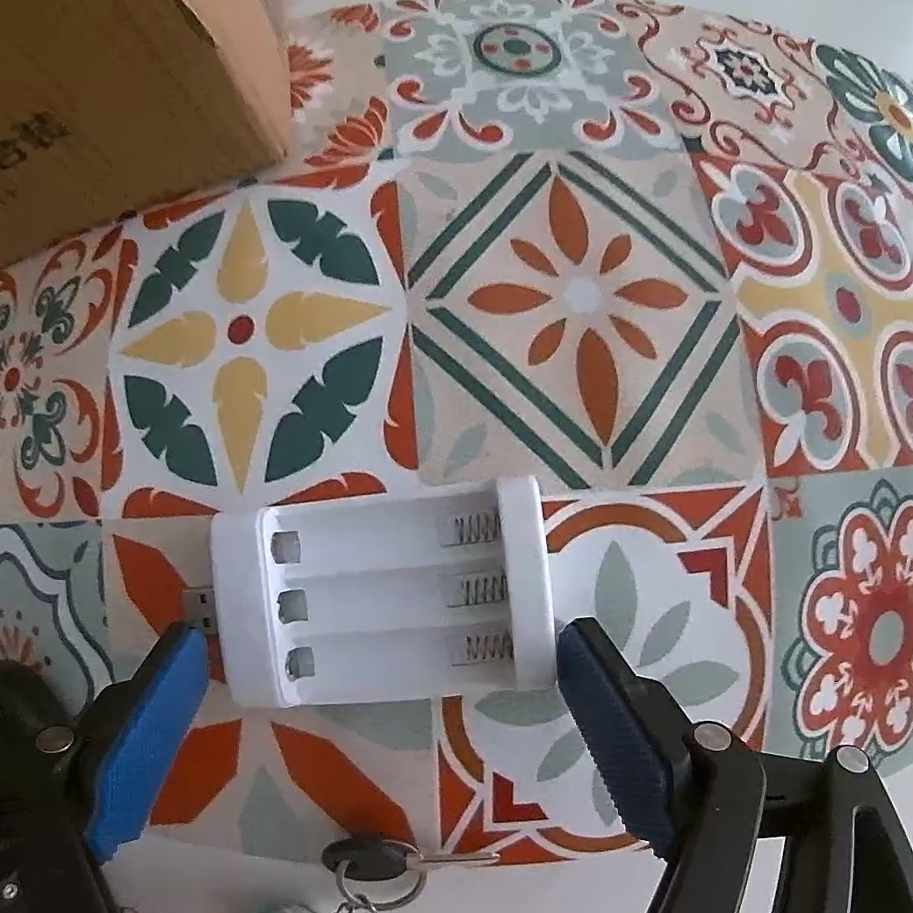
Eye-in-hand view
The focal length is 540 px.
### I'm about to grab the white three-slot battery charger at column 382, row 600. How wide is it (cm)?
Approximately 4.6 cm.

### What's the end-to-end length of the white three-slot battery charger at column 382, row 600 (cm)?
I'd put the white three-slot battery charger at column 382, row 600 at 7.3 cm.

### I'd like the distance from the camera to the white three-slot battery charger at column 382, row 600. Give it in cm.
Somewhere near 11.7 cm.

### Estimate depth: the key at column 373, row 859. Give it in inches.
Somewhere near 4.4 in.

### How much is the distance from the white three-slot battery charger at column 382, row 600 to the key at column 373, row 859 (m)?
Around 0.068 m, point to point.

